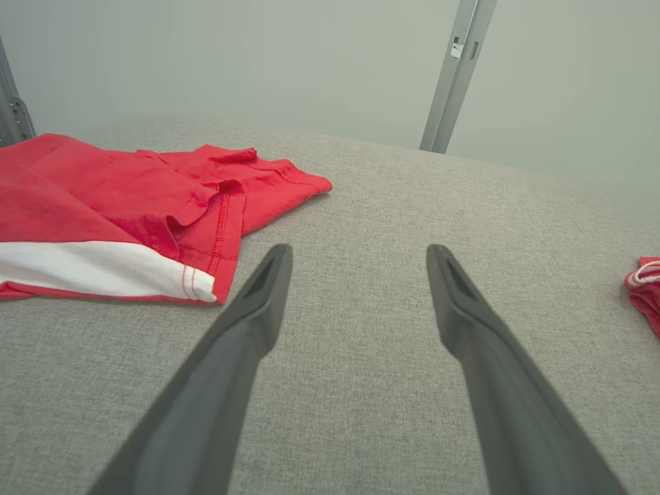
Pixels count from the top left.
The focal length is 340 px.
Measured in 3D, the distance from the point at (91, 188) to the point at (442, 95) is 28.1 inches.
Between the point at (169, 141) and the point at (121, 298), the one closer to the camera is the point at (121, 298).
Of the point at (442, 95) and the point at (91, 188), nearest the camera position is the point at (91, 188).
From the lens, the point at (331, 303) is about 9.1 inches away.
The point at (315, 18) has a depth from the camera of 26.0 inches.
